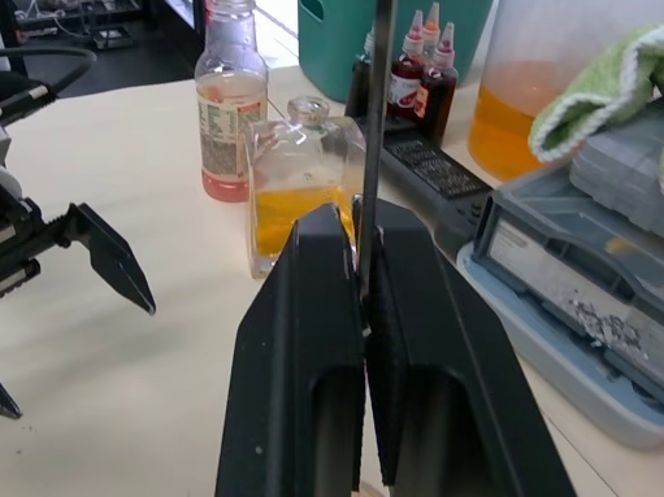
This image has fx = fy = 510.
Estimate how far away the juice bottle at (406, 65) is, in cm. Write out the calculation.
Real size: about 11.3 cm
Edge pixels: (398, 116), (417, 10)
Size in pixels = sqrt((417 - 398)^2 + (116 - 10)^2) = 108 px
Depth = focal length * real size / size in pixels = 510 * 11.3 / 108 = 53.4 cm
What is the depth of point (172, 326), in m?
0.364
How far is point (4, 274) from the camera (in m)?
0.258
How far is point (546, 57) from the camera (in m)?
0.461
